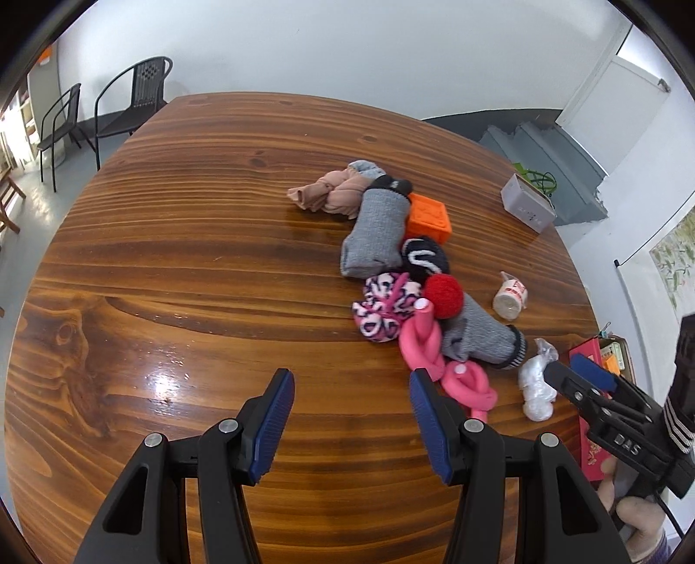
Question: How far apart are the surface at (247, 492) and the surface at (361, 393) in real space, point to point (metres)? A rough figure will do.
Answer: approximately 0.13 m

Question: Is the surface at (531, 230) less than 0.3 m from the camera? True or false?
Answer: false

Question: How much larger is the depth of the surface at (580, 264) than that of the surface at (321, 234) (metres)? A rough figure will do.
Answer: approximately 0.81 m

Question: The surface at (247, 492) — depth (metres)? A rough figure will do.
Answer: approximately 0.16 m

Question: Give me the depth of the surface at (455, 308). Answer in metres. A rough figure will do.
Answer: approximately 0.22 m

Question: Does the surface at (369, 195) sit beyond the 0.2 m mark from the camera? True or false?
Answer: true

